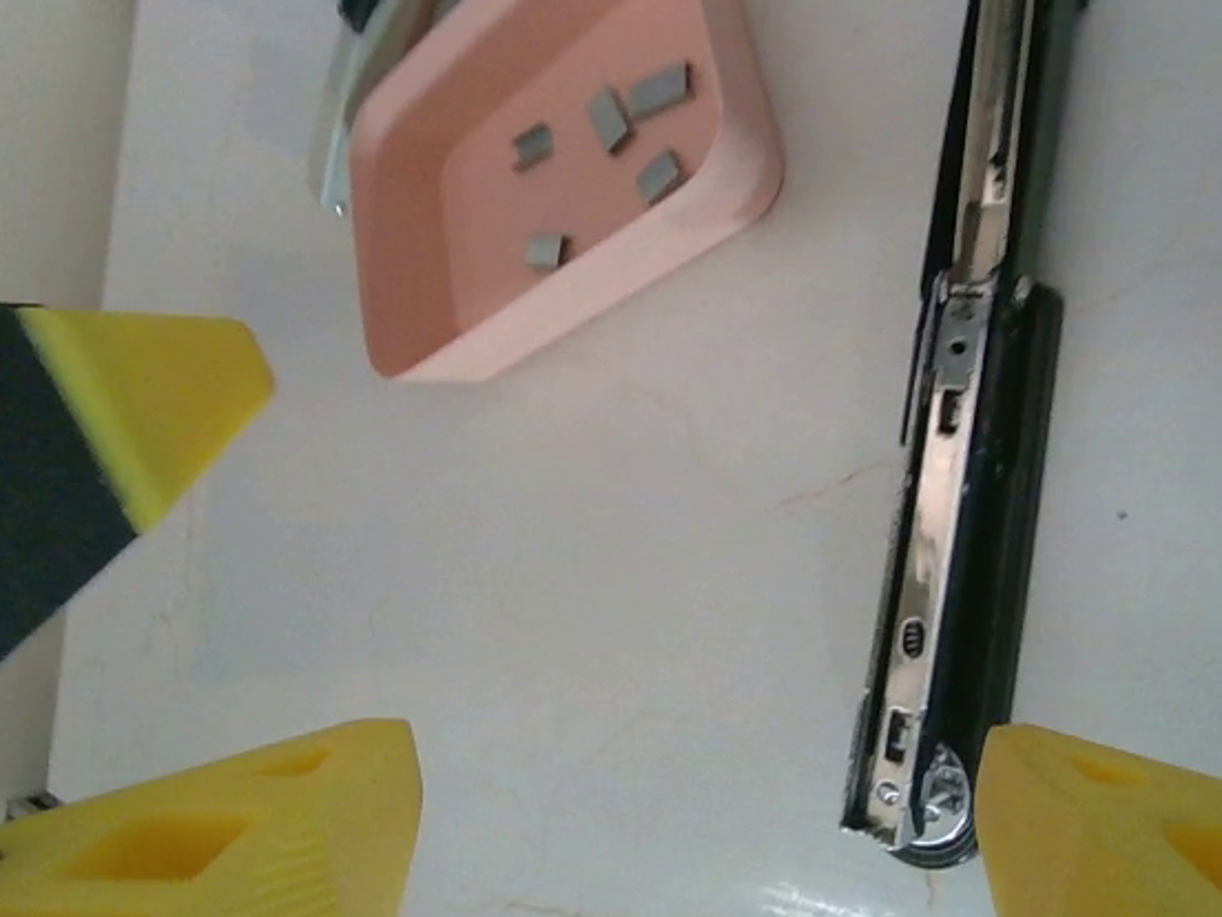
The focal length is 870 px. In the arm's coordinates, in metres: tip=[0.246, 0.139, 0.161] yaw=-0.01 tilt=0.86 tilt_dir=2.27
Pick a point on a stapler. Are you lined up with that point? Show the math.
Stapler: pixel (968, 475)
Going straight down, the gripper lands at: (1068, 663)
Gap right in the picture ≈ -0.013 m
Gap up in the picture ≈ 0.045 m
Picture right, in the arm's axes = (cos(yaw), sin(yaw)) = (cos(-0.01), sin(-0.01)) = (1.000, -0.010)
Picture up, in the arm's axes = (-sin(yaw), cos(yaw)) = (0.010, 1.000)
Move = gap right * picture right + gap up * picture up = -0.013 * (1.000, -0.010) + 0.045 * (0.010, 1.000) = (-0.013, 0.045) m
Goal = tip + move = (0.246, 0.139) + (-0.013, 0.045) = (0.233, 0.184) m
Distance to move = sqrt((-0.013)^2 + 0.045^2) = 0.047 m
Lined up (within 0.02 m)? 0.047 >= 0.02, so no
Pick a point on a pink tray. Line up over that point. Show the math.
Pink tray: pixel (725, 165)
Going straight down, the gripper lands at: (1068, 663)
Gap right in the picture ≈ -0.077 m
Gap up in the picture ≈ 0.138 m
Picture right, in the arm's axes = (cos(yaw), sin(yaw)) = (cos(-0.01), sin(-0.01)) = (1.000, -0.010)
Picture up, in the arm's axes = (-sin(yaw), cos(yaw)) = (0.010, 1.000)
Move = gap right * picture right + gap up * picture up = -0.077 * (1.000, -0.010) + 0.138 * (0.010, 1.000) = (-0.076, 0.139) m
Goal = tip + move = (0.246, 0.139) + (-0.076, 0.139) = (0.170, 0.278) m
Distance to move = sqrt((-0.076)^2 + 0.139^2) = 0.158 m
Lined up before the move (within 0.02 m)? 0.158 >= 0.02, so no
